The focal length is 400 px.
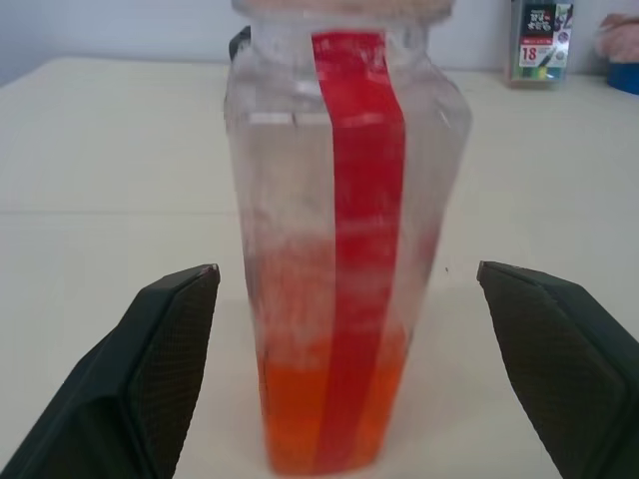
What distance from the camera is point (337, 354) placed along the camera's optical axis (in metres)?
0.103

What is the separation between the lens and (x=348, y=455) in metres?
0.129

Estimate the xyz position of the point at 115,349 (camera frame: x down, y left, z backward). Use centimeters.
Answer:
(1.7, 3.3, -6.2)

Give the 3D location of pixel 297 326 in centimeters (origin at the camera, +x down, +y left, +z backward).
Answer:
(2.1, 0.6, -9.8)

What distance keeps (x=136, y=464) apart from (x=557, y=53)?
0.643 m

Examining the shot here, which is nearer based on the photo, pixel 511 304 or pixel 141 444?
pixel 141 444

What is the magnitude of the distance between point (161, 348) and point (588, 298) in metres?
0.078

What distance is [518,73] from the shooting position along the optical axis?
52.4 centimetres

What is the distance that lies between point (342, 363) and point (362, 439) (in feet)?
0.130

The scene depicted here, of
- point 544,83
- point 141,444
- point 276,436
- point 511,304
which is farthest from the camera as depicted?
point 544,83

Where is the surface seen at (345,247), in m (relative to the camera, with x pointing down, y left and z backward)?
(0.001, -0.006, -0.094)

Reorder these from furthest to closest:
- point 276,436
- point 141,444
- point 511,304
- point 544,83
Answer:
point 544,83
point 276,436
point 511,304
point 141,444

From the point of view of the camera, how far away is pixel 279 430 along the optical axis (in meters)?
0.118

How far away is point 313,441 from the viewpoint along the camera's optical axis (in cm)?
12.1

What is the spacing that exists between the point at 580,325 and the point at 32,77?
0.611 meters

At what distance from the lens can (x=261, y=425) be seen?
13.5cm

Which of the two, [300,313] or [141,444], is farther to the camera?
[300,313]

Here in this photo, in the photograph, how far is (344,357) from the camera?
4.10 inches

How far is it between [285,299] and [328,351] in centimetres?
1.9

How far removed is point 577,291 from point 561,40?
0.587m

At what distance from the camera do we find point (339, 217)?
0.093 metres

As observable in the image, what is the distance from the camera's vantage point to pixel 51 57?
546mm

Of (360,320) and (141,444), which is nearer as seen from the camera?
(141,444)
